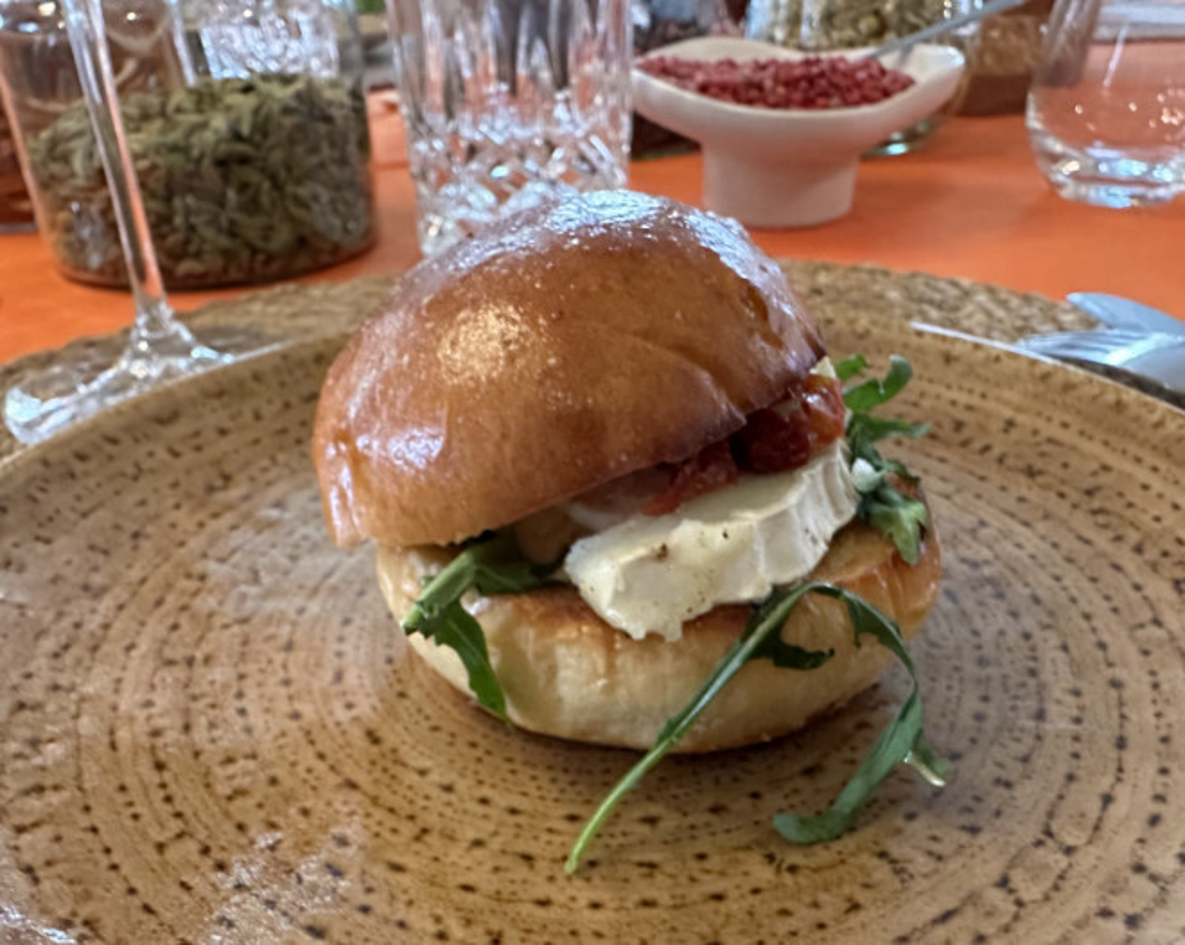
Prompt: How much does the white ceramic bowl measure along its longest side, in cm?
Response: I'd guess 9.3 cm.

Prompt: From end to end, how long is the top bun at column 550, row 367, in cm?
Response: It's 8.2 cm long.

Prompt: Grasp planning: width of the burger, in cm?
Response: Just about 8.7 cm.

